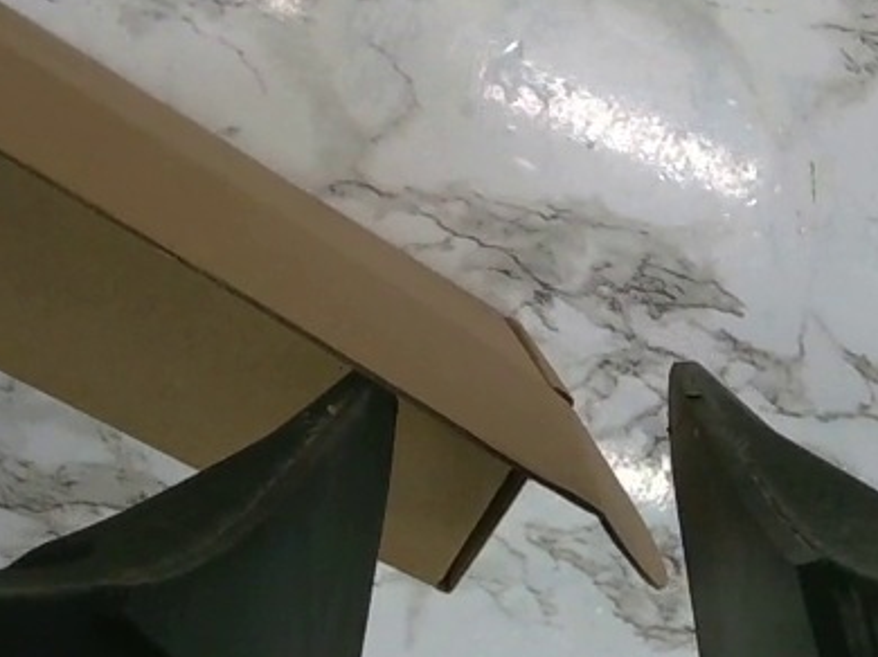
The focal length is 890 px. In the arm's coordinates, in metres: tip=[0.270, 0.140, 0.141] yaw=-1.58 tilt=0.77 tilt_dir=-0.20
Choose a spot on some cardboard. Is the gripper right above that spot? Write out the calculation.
Cardboard: at (41, 214)
Spot straight below the gripper: (474, 292)
Error right in the picture ≈ -0.086 m
Error up in the picture ≈ 0.028 m
Picture right, in the arm's axes = (cos(yaw), sin(yaw)) = (cos(-1.58), sin(-1.58)) = (-0.009, -1.000)
Picture up, in the arm's axes = (-sin(yaw), cos(yaw)) = (1.000, -0.009)
Move = error right × picture right + error up × picture up = -0.086 × (-0.009, -1.000) + 0.028 × (1.000, -0.009) = (0.029, 0.086) m
Target = tip + move = (0.270, 0.140) + (0.029, 0.086) = (0.299, 0.226) m
Distance to move = √(0.029² + 0.086²) = 0.091 m
Lined up (within 0.02 m)? 0.091 ≥ 0.02, so no
